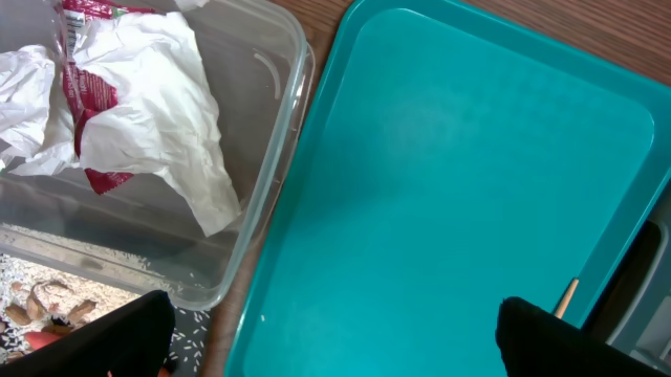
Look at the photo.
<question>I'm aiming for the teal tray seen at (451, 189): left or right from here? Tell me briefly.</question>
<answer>Going by the photo, right.</answer>
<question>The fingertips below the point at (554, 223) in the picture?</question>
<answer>Yes.</answer>
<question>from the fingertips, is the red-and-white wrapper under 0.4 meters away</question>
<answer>Yes</answer>
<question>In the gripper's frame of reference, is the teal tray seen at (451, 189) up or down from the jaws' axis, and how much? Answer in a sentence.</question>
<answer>You'd move 0.06 meters down.</answer>
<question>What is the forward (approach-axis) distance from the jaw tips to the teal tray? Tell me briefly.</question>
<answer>About 0.20 meters, forward only.</answer>
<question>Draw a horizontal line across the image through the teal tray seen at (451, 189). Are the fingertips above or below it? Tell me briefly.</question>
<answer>In the image, the fingertips are below the teal tray seen at (451, 189).</answer>
